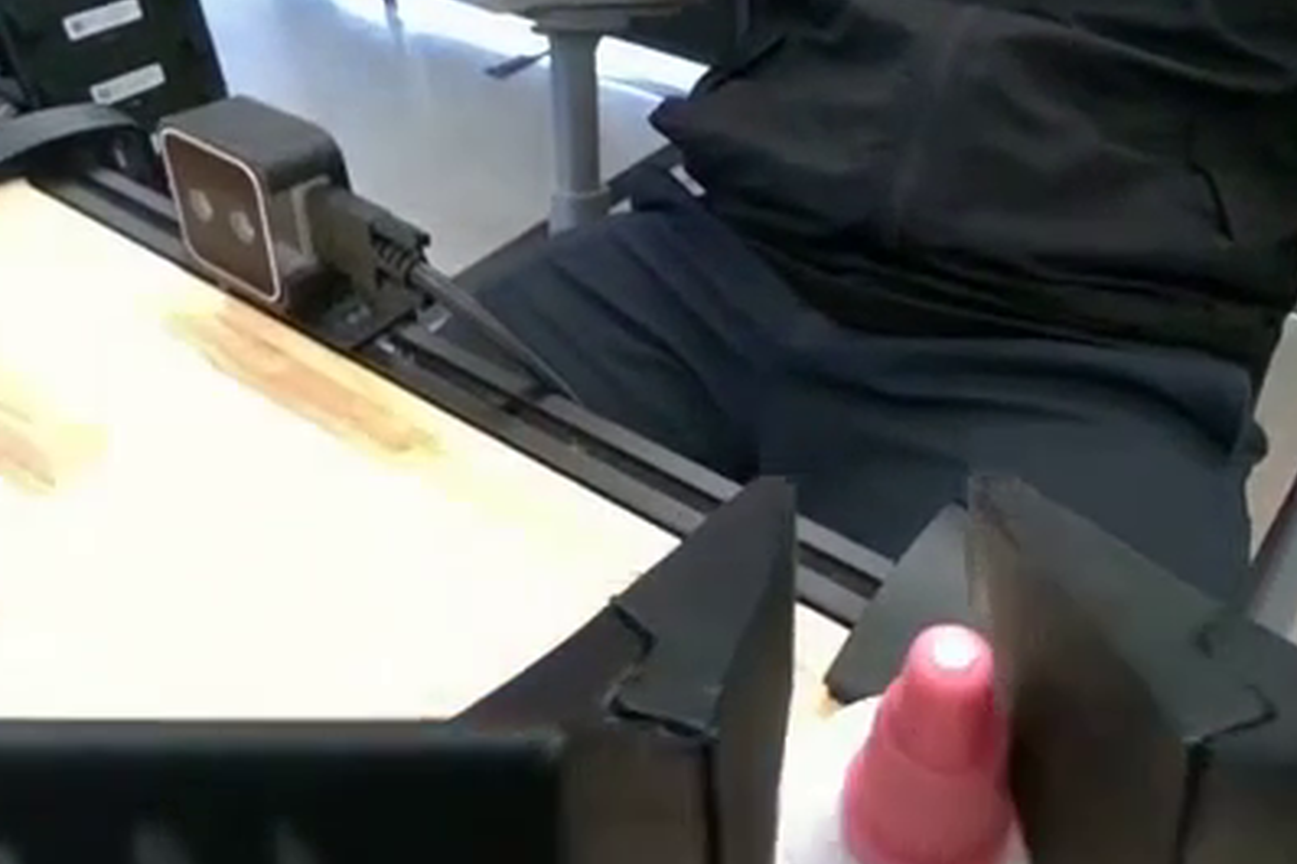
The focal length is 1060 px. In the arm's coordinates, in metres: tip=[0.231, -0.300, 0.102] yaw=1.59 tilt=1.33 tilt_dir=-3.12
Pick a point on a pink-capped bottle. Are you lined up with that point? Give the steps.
Pink-capped bottle: pixel (930, 758)
Spot straight below the gripper: below the picture
Offset right in the picture ~ 0.000 m
Offset up in the picture ~ -0.029 m, ignoring height (the point only appears above the landing spot because of the viewpoint)
Picture right, in the arm's axes = (cos(yaw), sin(yaw)) = (cos(1.59), sin(1.59)) = (-0.019, 1.000)
Picture up, in the arm's axes = (-sin(yaw), cos(yaw)) = (-1.000, -0.019)
Move = offset right * picture right + offset up * picture up = 0.000 * (-0.019, 1.000) + (-0.029) * (-1.000, -0.019) = (0.029, 0.001) m
Target = tip + move = (0.231, -0.300) + (0.029, 0.001) = (0.260, -0.299) m
Distance to move = sqrt(0.029**2 + 0.001**2) = 0.029 m
Lined up (within 0.02 m)? 0.029 >= 0.02, so no
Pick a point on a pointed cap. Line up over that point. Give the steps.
Pointed cap: pixel (946, 686)
Spot straight below the gripper: below the picture
Offset right in the picture ~ 0.002 m
Offset up in the picture ~ -0.026 m, ignoring height (the point only appears above the landing spot because of the viewpoint)
Picture right, in the arm's axes = (cos(yaw), sin(yaw)) = (cos(1.59), sin(1.59)) = (-0.019, 1.000)
Picture up, in the arm's axes = (-sin(yaw), cos(yaw)) = (-1.000, -0.019)
Move = offset right * picture right + offset up * picture up = 0.002 * (-0.019, 1.000) + (-0.026) * (-1.000, -0.019) = (0.026, 0.002) m
Target = tip + move = (0.231, -0.300) + (0.026, 0.002) = (0.257, -0.298) m
Distance to move = sqrt(0.026**2 + 0.002**2) = 0.026 m
Lined up already (within 0.02 m)? 0.026 >= 0.02, so no
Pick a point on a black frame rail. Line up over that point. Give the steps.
Black frame rail: pixel (480, 392)
Spot straight below the gripper: below the picture
Offset right in the picture ~ -0.093 m
Offset up in the picture ~ 0.145 m
Picture right, in the arm's axes = (cos(yaw), sin(yaw)) = (cos(1.59), sin(1.59)) = (-0.019, 1.000)
Picture up, in the arm's axes = (-sin(yaw), cos(yaw)) = (-1.000, -0.019)
Move = offset right * picture right + offset up * picture up = -0.093 * (-0.019, 1.000) + 0.145 * (-1.000, -0.019) = (-0.143, -0.096) m
Target = tip + move = (0.231, -0.300) + (-0.143, -0.096) = (0.088, -0.396) m
Distance to move = sqrt((-0.143)**2 + (-0.096)**2) = 0.172 m
Lined up already (within 0.02 m)? 0.172 >= 0.02, so no
